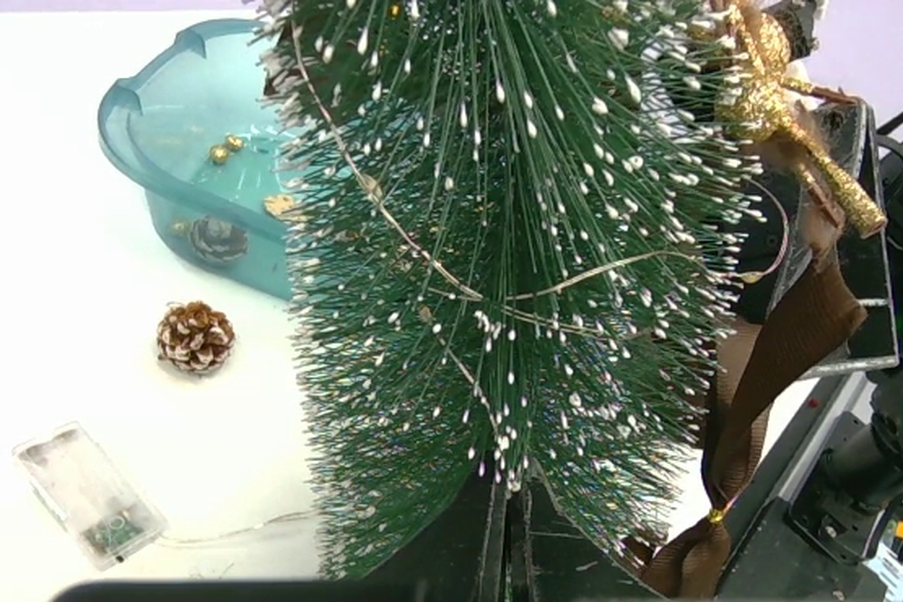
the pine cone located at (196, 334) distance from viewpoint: 0.38 m
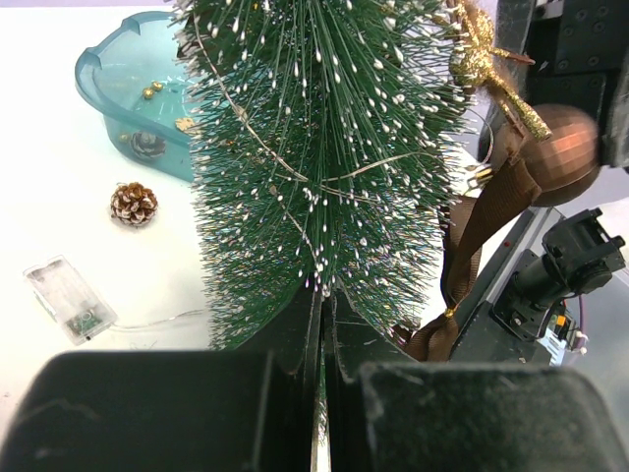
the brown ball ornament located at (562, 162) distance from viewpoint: 0.16 m
